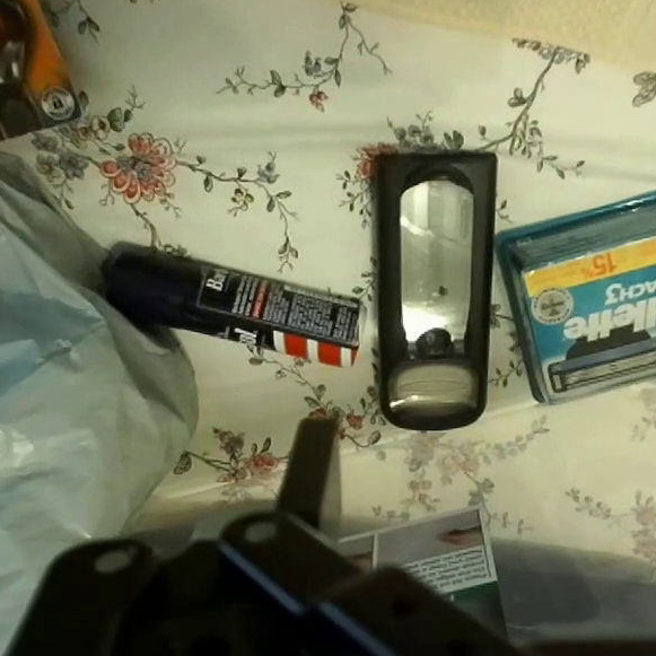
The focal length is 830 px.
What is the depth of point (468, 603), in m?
0.324
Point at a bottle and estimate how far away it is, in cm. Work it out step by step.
Position in the image: (232, 300)
Edge pixels: (103, 276), (358, 337)
Size in pixels = √((358 - 103)² + (337 - 276)²) = 262 px
True size ≈ 13.0 cm
Distance from the camera = focal length × true size / size in pixels = 830 × 13.0 / 262 = 41.2 cm
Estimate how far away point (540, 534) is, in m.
0.513
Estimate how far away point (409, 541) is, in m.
0.369
